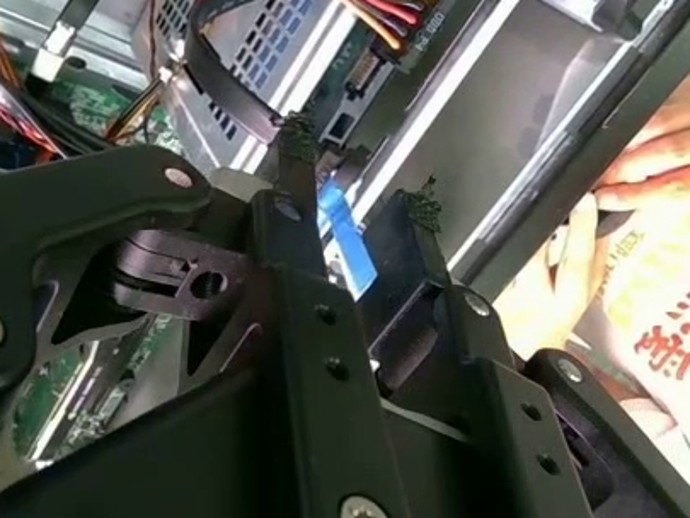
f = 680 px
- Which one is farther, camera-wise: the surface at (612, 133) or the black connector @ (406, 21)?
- The surface at (612, 133).
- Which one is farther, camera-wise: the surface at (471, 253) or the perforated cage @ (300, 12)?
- The surface at (471, 253).
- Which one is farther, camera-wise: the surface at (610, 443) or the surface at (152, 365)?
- The surface at (152, 365).
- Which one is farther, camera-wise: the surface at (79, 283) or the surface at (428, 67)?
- The surface at (428, 67).
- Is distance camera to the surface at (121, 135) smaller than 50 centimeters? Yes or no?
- Yes.
